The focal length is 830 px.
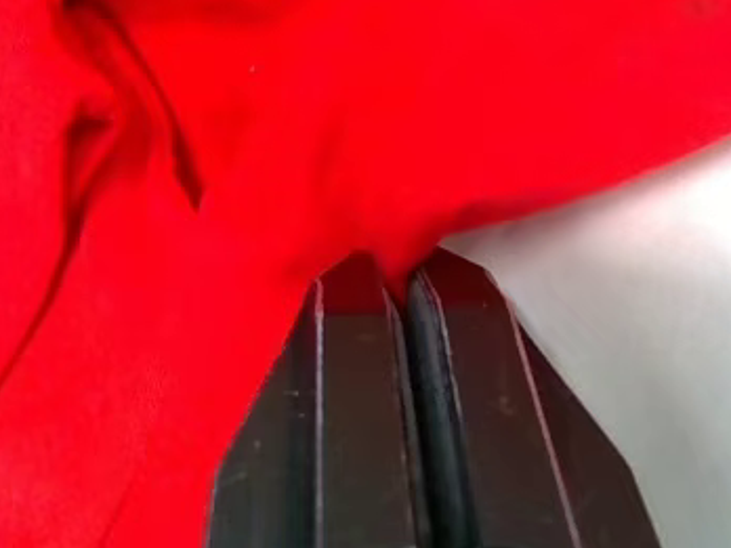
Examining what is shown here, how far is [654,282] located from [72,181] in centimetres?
8.1

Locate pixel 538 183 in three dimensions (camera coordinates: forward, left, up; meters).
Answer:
(0.083, -0.018, 0.009)

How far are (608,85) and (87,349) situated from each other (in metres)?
0.08

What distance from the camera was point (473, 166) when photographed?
0.09m

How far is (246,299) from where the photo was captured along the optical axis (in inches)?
4.13

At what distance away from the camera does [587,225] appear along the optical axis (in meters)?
0.09

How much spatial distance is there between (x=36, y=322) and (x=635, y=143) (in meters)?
0.09

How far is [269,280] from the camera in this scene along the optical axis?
10.3cm

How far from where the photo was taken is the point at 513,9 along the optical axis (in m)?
0.08

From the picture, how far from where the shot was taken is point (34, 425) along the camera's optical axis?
0.12 meters

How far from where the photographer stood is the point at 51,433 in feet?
0.41

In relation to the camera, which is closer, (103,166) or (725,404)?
(725,404)

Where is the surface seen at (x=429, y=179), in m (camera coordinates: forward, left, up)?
(0.088, -0.007, 0.010)

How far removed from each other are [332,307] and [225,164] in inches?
1.71

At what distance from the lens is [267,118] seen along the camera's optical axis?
0.11 metres

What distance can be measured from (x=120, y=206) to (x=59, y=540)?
5.0 centimetres

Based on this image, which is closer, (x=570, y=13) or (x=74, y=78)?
(x=570, y=13)

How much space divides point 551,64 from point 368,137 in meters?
0.02

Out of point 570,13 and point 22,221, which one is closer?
point 570,13

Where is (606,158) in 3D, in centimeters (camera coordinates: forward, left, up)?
(8.2, -2.4, 1.2)

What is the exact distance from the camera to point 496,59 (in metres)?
0.09
